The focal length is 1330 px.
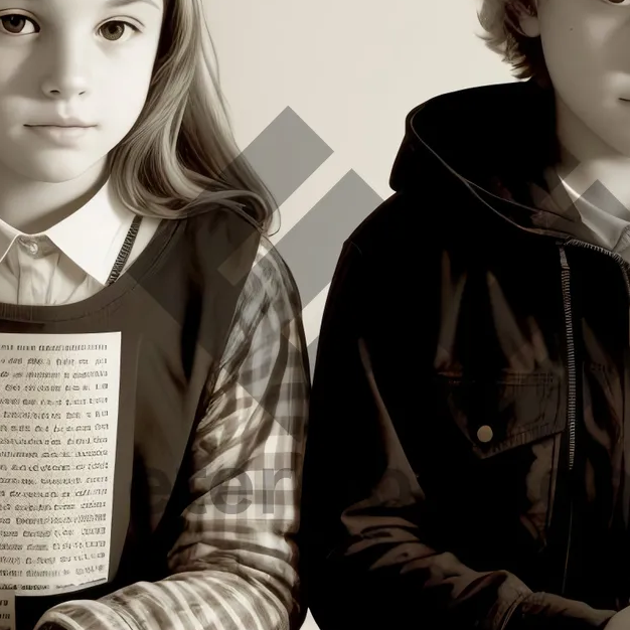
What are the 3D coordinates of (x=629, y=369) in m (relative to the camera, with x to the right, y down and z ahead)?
(0.24, 0.04, 1.01)

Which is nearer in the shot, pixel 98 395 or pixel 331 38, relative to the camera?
pixel 98 395

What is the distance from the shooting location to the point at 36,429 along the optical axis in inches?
41.3

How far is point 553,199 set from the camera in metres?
1.03

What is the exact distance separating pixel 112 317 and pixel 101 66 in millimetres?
197

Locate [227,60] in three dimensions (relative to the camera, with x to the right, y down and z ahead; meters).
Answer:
(-0.09, -0.26, 1.36)

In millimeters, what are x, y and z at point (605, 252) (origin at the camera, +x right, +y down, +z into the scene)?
(222, -48, 1005)

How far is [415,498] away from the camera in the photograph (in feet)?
3.46

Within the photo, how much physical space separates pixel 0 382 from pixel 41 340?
0.15 ft

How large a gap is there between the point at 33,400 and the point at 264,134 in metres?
0.43

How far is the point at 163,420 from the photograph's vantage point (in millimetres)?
1077

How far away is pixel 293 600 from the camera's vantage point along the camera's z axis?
43.1 inches

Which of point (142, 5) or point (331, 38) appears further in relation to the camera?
point (331, 38)

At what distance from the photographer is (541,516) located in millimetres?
1032

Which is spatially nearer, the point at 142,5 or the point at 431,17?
the point at 142,5

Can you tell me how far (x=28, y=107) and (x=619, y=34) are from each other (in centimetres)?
43

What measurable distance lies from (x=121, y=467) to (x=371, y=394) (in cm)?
21

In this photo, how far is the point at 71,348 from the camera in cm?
105

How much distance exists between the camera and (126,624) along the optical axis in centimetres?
100

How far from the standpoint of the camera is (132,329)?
3.50ft

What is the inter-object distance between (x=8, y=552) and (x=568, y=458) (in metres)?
0.44
